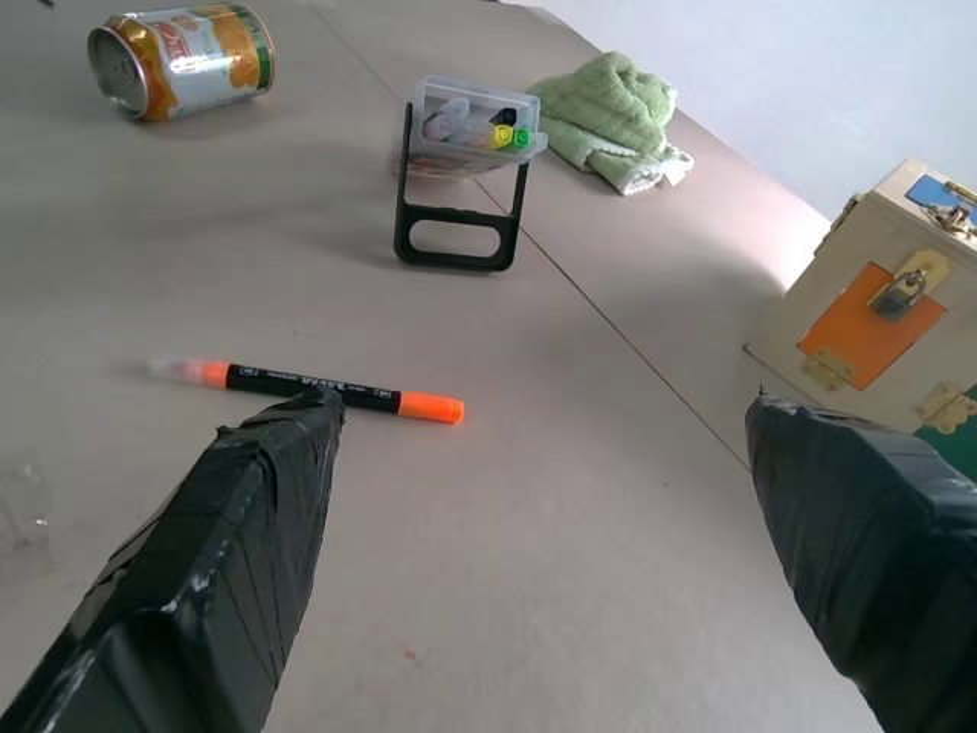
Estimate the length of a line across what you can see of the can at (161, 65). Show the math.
Physical span ≈ 11.1 cm
Endpoints: (91, 73), (273, 53)
Apparent span = √((273 − 91)² + (73 − 53)²) = 183 px
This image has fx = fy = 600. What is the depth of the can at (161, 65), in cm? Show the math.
Distance from the camera = focal length × physical span ÷ apparent span = 600 × 11.1 ÷ 183 = 36.4 cm
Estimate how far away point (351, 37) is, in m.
0.548
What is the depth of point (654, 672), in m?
0.220
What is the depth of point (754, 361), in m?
0.384
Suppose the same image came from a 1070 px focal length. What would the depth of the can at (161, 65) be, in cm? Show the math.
Distance from the camera = focal length × physical span ÷ apparent span = 1070 × 11.1 ÷ 183 = 64.9 cm
